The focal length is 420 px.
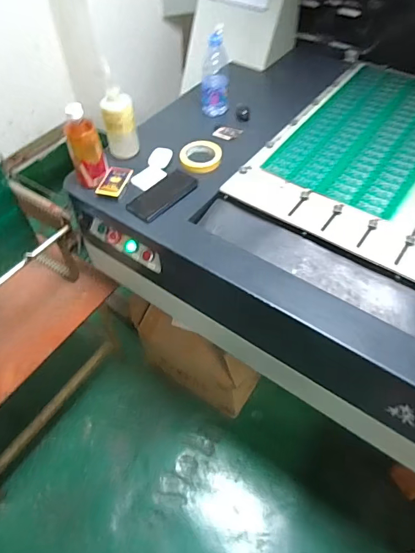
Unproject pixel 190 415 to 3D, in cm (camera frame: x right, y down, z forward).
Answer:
(-6.3, 51.8, 156.4)

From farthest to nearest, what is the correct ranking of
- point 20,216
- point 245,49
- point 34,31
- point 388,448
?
point 34,31, point 245,49, point 20,216, point 388,448

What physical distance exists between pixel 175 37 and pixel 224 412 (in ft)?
5.718

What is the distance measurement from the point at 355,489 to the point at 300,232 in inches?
35.52

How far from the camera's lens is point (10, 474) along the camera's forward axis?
4.613ft

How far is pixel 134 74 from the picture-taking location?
197.8cm

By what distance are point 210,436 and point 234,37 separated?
1.346 metres

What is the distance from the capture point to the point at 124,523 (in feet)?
4.281

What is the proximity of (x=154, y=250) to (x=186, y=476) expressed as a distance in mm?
846

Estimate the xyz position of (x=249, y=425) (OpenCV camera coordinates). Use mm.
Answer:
(146, 524, 1473)

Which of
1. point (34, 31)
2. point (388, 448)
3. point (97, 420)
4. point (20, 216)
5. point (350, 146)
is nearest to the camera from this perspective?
point (388, 448)

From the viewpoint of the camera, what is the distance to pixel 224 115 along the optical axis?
1.163 metres

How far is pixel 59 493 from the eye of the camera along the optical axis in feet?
4.630

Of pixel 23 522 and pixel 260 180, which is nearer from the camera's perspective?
pixel 260 180

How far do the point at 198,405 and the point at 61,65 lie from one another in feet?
5.408

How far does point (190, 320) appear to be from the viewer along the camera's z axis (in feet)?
3.637

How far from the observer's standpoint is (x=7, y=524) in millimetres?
1346

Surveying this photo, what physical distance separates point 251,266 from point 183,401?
910 mm

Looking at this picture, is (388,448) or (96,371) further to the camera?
(96,371)

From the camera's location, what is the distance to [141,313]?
1.415m

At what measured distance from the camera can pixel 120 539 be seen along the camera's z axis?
4.196ft

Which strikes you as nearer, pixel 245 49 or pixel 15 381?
pixel 15 381

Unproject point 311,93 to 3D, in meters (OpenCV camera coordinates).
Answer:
(0.299, -0.527, 1.204)
